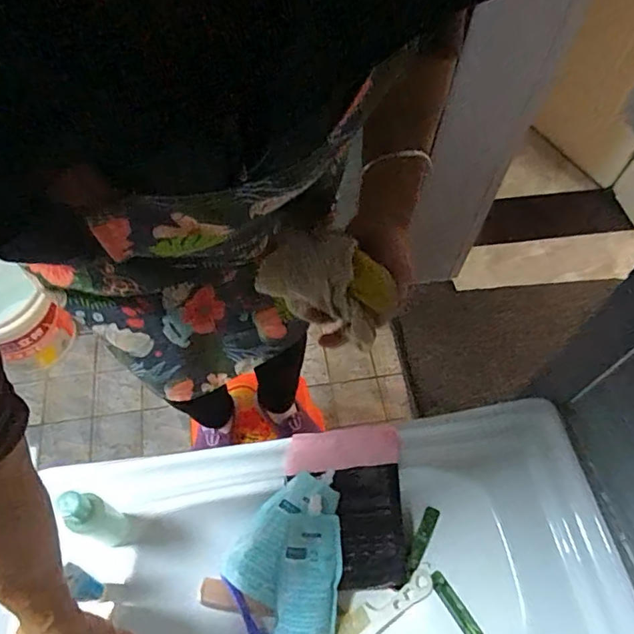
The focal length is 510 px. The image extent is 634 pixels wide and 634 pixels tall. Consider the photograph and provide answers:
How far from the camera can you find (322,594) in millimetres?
725

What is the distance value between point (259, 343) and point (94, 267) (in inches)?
10.70

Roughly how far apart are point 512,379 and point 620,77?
3.654 ft

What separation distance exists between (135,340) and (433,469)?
49.9 centimetres

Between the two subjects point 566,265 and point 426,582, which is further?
point 566,265

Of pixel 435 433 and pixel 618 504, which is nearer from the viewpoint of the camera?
pixel 618 504

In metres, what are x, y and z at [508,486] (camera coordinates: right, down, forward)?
(0.287, 0.254, 0.767)

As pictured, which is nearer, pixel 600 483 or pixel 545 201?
pixel 600 483

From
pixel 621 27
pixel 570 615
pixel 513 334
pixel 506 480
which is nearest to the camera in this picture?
pixel 621 27

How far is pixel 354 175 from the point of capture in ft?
1.614

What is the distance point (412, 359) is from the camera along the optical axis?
1.623 meters

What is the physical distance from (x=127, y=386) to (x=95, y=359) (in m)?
0.136

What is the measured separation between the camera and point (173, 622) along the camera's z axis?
74.5cm

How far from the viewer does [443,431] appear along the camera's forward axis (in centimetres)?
83.5

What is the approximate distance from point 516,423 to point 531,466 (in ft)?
0.220

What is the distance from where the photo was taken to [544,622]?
26.60 inches

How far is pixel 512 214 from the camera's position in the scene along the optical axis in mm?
1595

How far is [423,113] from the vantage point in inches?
17.63

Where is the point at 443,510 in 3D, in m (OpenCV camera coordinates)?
(0.196, 0.300, 0.792)

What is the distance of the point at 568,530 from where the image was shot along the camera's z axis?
0.722 m

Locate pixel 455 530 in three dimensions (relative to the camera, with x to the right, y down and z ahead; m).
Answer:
(0.210, 0.324, 0.775)

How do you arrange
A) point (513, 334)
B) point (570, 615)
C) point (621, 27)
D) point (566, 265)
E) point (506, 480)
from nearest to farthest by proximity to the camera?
point (621, 27)
point (570, 615)
point (506, 480)
point (513, 334)
point (566, 265)

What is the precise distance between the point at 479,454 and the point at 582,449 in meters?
0.145
